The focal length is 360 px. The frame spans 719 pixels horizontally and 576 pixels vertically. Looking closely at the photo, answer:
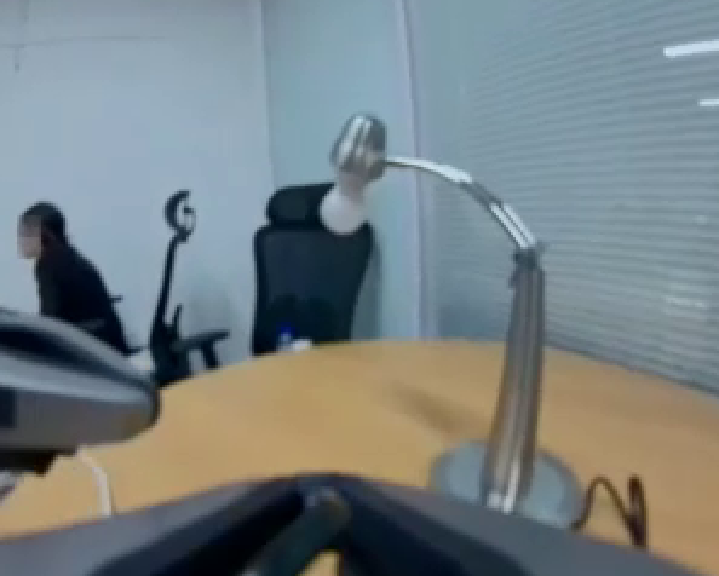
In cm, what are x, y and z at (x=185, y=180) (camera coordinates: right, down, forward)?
(-93.2, -59.6, 179.6)

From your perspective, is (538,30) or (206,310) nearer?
(538,30)

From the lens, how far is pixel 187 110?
176.0 cm

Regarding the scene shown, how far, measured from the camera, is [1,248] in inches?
52.53

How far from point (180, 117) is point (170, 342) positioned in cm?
124.4

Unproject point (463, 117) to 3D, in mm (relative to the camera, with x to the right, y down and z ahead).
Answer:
(270, -433, 880)

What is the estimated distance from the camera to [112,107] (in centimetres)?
155.9

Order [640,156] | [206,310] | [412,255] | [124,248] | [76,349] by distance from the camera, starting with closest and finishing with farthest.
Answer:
[76,349] → [640,156] → [412,255] → [124,248] → [206,310]

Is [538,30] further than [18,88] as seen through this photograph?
No

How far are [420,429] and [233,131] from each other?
195.1cm

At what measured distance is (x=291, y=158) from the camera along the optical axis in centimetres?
170.5

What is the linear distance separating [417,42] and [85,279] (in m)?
1.452

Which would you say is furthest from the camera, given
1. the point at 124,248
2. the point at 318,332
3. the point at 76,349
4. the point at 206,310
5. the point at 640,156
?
the point at 206,310

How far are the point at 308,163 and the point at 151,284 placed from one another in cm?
105.9

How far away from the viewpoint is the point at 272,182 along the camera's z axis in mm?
1952

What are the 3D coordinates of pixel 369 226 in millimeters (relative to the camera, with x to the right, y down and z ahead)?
(34, -209, 1226)

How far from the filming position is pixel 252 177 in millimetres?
1975

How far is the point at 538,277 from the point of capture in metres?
0.269

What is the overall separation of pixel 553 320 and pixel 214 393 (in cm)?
71.2

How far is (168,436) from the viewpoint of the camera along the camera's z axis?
0.438m

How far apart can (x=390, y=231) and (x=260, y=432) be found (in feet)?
2.819

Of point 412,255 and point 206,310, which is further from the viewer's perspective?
point 206,310

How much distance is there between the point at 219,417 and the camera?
1.634 ft
